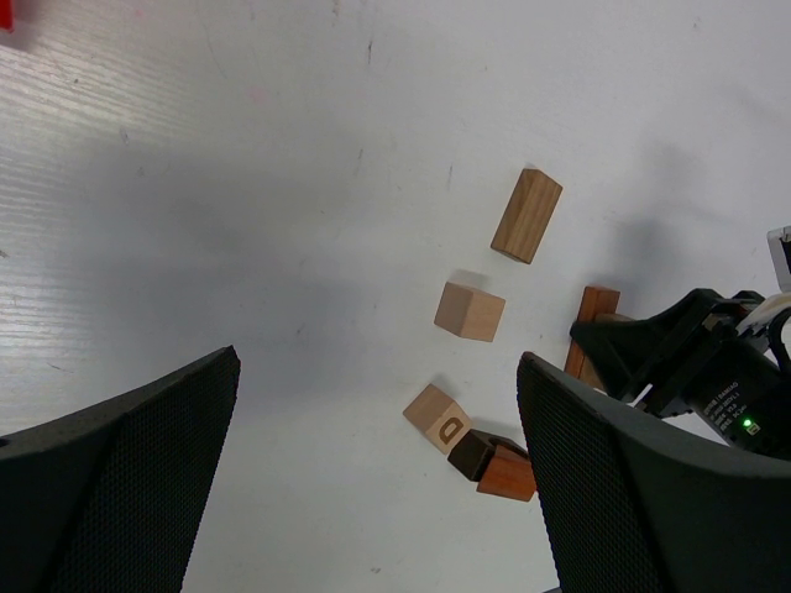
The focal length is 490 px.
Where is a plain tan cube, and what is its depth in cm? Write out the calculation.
Pixel: (467, 311)
Endpoints: (440, 303), (499, 323)
Apparent size = sqrt((499 - 440)**2 + (323 - 303)**2) = 62 px
Physical size ~ 4.1 cm
Depth = focal length * physical size / apparent size = 490 * 4.1 / 62 = 32.4 cm
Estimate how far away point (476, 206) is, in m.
0.32
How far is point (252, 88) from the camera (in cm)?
23.4
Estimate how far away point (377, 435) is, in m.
0.33
